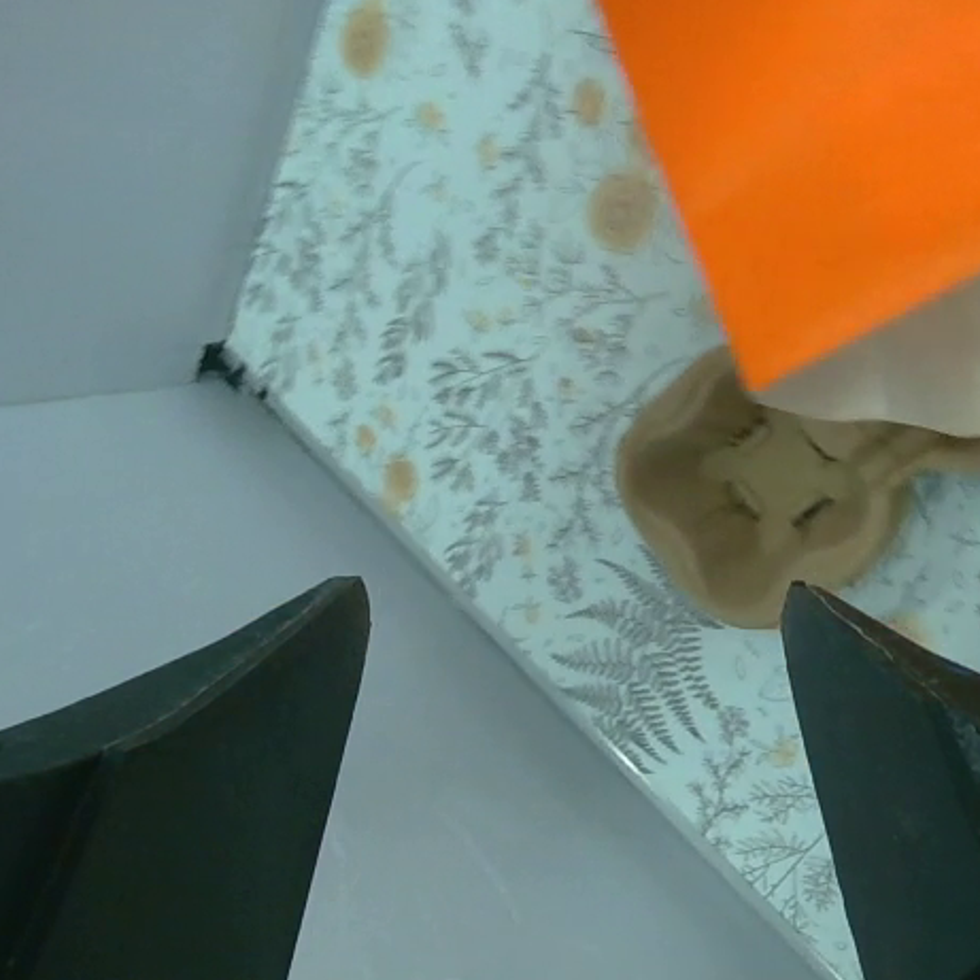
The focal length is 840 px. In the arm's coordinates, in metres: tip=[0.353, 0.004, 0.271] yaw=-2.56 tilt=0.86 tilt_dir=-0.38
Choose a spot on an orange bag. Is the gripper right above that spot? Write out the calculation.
Orange bag: pixel (866, 141)
Where the gripper would land: (871, 463)
Offset right in the image ≈ 0.029 m
Offset up in the image ≈ 0.085 m
Image right, in the arm's axes = (cos(yaw), sin(yaw)) = (cos(-2.56), sin(-2.56)) = (-0.836, -0.549)
Image up, in the arm's axes = (-sin(yaw), cos(yaw)) = (0.549, -0.836)
Move = offset right · image right + offset up · image up = 0.029 · (-0.836, -0.549) + 0.085 · (0.549, -0.836) = (0.022, -0.087) m
Target = tip + move = (0.353, 0.004) + (0.022, -0.087) = (0.375, -0.083) m
Distance to move = √(0.022² + (-0.087)²) = 0.090 m
Lined up (within 0.02 m)? 0.090 ≥ 0.02, so no
